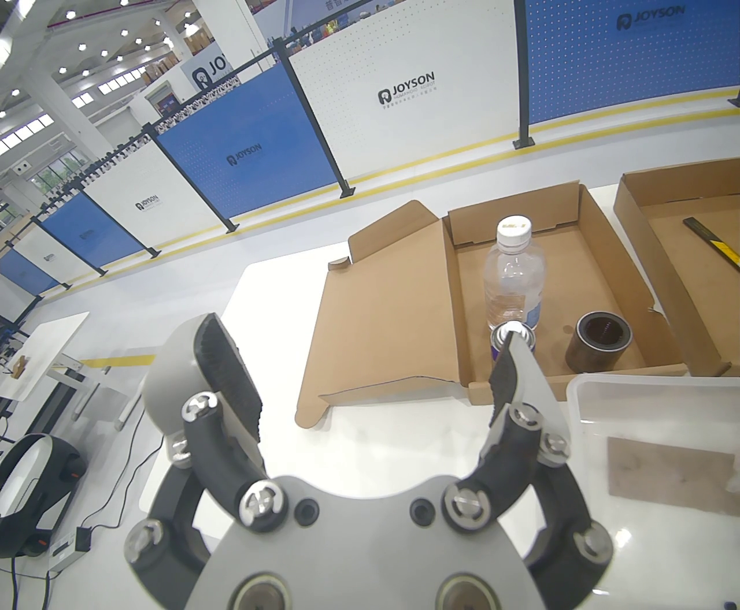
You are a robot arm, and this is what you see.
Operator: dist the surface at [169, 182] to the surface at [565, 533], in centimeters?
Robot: Around 378.8 centimeters.
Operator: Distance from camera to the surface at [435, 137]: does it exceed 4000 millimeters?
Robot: nope
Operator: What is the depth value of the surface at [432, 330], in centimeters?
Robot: About 37.6 centimeters from the camera.
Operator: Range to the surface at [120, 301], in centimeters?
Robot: Approximately 321.7 centimeters.
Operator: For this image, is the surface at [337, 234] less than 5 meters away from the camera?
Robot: yep
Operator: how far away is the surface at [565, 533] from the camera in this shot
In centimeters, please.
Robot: Depth: 6.4 centimeters.
